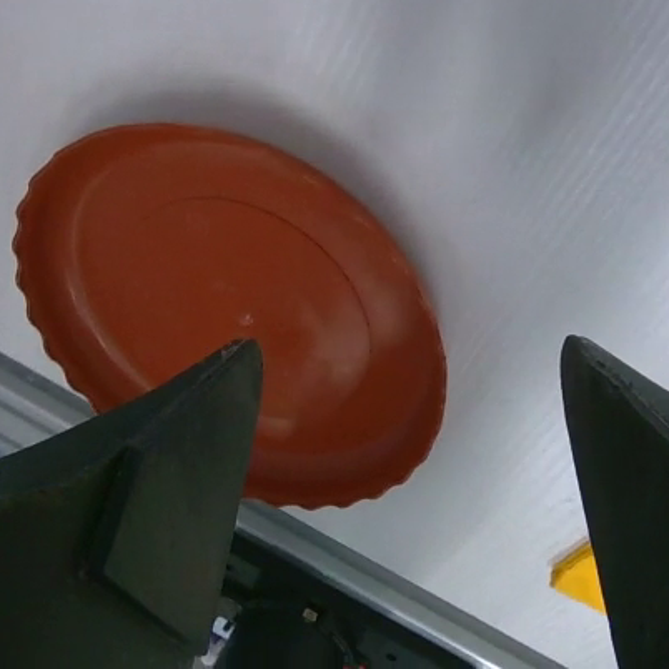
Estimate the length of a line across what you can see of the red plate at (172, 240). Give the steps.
Physical span: about 16.8 cm
Edge pixels: (28, 190), (439, 420)
Span in pixels = sqrt((439 - 28)^2 + (420 - 190)^2) = 471 px
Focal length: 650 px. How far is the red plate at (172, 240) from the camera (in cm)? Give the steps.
Distance = focal length * physical span / span in pixels = 650 * 16.8 / 471 = 23.2 cm
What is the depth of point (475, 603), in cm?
31.6
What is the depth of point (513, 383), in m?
0.235
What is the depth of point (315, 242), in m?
0.225
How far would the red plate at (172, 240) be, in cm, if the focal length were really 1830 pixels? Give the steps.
Distance = focal length * physical span / span in pixels = 1830 * 16.8 / 471 = 65.3 cm
